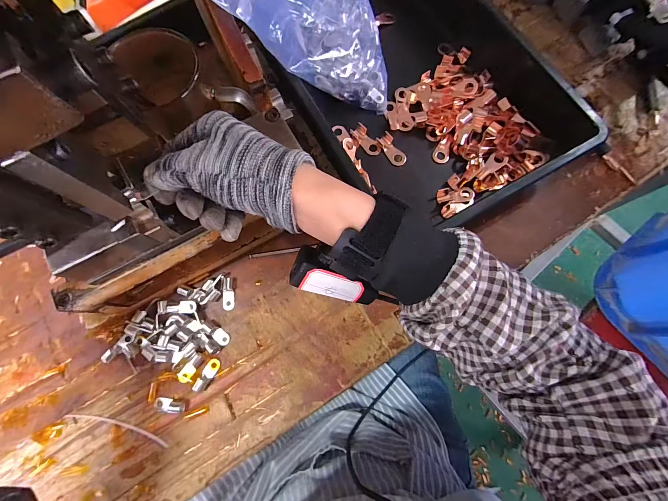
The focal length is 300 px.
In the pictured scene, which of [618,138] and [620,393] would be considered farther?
[618,138]

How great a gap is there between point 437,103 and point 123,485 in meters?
0.52

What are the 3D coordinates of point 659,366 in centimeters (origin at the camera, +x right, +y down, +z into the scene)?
(31.6, 11.3, 29.5)

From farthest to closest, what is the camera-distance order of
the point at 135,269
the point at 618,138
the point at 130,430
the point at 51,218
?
the point at 618,138 → the point at 130,430 → the point at 135,269 → the point at 51,218

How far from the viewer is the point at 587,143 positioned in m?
0.30

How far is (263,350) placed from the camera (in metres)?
0.31

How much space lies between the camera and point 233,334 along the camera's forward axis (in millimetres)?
318

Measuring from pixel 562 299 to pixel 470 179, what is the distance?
7.17 inches

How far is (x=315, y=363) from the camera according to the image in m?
0.31

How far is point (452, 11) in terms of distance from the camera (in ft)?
1.33

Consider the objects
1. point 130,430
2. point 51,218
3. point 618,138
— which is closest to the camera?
point 51,218

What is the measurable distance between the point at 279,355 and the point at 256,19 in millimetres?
307

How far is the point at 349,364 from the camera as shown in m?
0.31

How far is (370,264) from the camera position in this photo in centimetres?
19.9

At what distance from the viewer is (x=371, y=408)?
45.3cm

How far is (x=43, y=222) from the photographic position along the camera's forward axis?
158 millimetres

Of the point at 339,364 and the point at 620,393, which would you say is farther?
the point at 339,364

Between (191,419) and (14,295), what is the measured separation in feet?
0.79

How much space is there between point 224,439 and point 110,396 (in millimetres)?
124

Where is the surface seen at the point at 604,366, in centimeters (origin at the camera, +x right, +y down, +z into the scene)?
(16.1, 6.9, 18.1)

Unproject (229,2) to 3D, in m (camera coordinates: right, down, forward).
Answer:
(-0.083, -0.196, 0.241)

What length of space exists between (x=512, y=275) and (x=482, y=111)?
0.821ft

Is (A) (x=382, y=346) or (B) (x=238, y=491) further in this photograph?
(B) (x=238, y=491)
